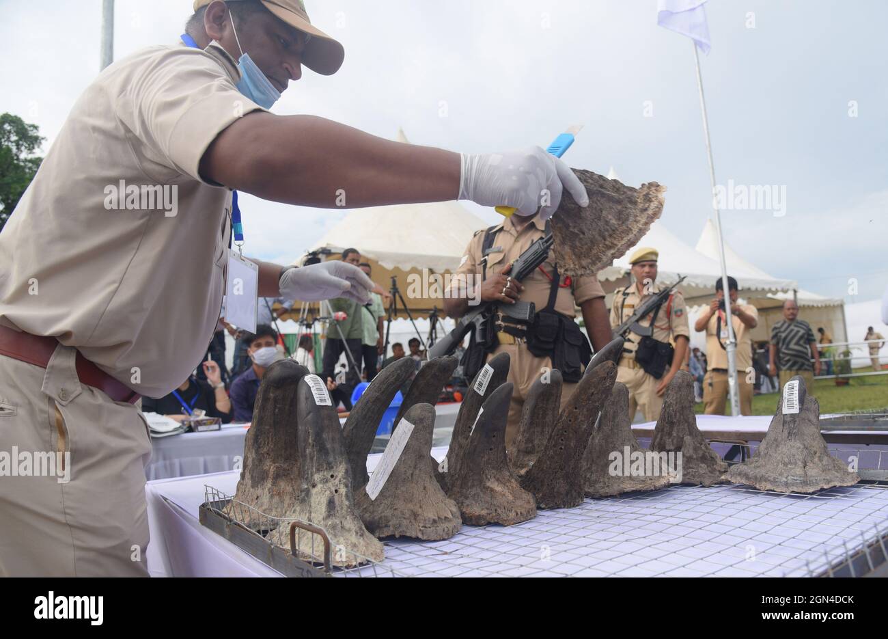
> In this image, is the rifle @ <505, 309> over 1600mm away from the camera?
yes
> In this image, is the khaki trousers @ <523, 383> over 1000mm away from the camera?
yes
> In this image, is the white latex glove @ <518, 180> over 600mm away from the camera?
yes
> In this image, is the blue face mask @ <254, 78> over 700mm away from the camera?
yes
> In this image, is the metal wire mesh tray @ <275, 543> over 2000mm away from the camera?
no
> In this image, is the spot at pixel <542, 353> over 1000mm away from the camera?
yes
